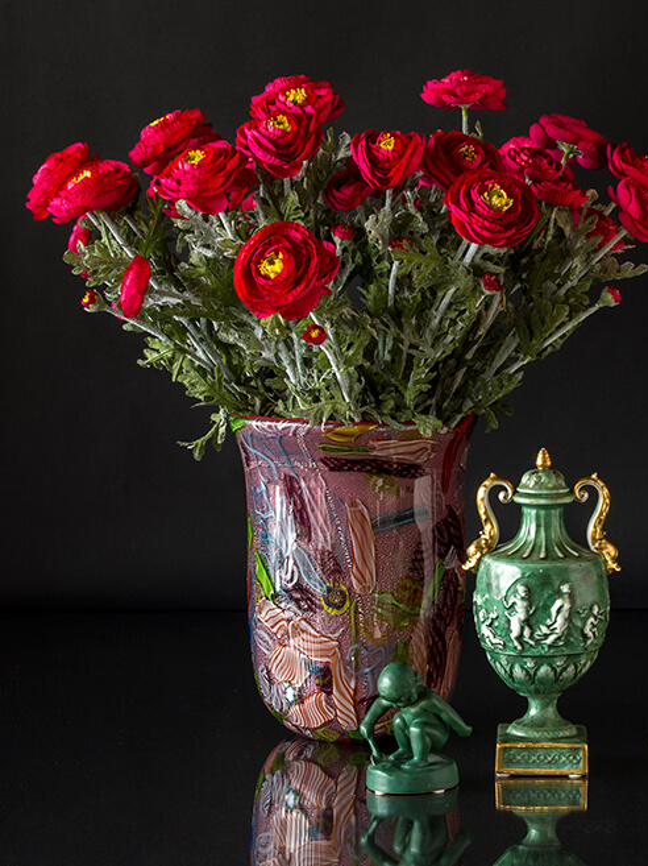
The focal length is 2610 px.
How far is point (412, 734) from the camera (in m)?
1.98
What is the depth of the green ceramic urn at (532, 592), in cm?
200.7
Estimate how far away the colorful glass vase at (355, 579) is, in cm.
205.9
